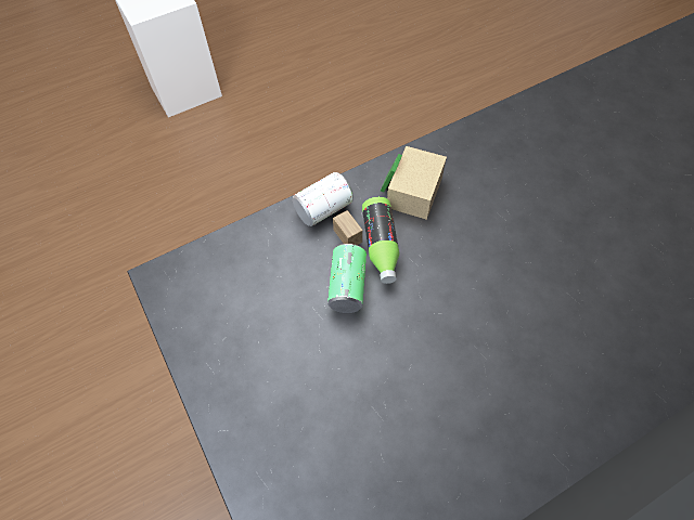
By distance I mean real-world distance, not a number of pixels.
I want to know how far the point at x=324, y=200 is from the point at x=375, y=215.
about 108 mm
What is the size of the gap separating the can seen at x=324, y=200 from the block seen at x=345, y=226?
about 20 mm
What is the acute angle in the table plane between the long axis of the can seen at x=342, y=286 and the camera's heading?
about 6 degrees
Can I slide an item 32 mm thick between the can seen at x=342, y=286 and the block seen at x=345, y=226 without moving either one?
no
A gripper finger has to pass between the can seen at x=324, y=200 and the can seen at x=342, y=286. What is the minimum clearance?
about 80 mm
